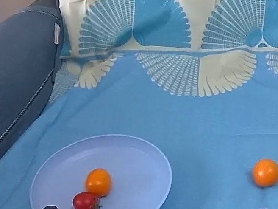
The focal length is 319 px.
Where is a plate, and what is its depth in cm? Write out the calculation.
Position in the image: (153, 158)
Edges: (32, 208), (171, 168)
Size in pixels = √((171 - 32)² + (208 - 168)²) = 145 px
Physical size ≈ 19.1 cm
Distance = focal length · physical size / size in pixels = 319 · 19.1 / 145 = 42.0 cm
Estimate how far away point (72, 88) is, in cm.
62.0
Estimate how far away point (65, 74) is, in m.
0.707
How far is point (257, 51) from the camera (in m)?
0.659
